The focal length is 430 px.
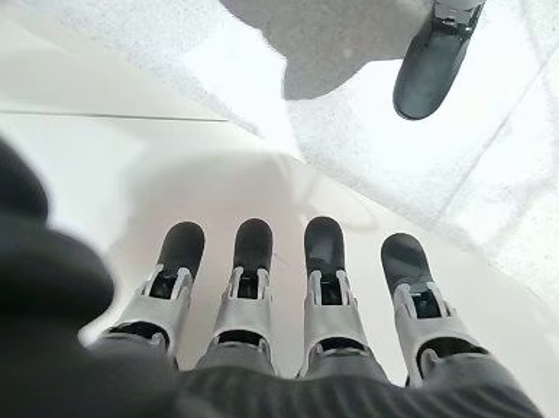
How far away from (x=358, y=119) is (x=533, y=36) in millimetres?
210

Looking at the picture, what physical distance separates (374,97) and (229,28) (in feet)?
0.678

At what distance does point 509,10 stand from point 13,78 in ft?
1.711

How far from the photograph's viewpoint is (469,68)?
549 mm

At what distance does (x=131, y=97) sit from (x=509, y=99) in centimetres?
43.5

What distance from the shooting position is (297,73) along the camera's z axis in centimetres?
57.7

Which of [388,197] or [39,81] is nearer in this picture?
[39,81]

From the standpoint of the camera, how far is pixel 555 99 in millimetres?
541

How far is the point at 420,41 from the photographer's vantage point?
0.528 m

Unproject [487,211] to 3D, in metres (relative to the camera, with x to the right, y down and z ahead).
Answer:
(0.263, 0.006, 0.571)

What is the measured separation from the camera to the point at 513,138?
21.81 inches

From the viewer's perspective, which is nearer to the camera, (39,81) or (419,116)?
(39,81)

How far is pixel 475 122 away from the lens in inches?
21.95

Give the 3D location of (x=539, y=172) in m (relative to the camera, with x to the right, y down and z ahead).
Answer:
(0.315, -0.042, 0.556)

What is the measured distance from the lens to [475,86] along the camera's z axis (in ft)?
1.808

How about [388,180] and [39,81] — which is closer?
[39,81]

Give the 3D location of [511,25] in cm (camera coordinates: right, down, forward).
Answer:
(26.5, -20.9, 53.5)

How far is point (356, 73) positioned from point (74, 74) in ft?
1.126

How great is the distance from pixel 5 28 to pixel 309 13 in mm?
340

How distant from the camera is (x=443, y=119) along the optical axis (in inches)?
22.13

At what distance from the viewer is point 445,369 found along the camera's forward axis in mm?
79
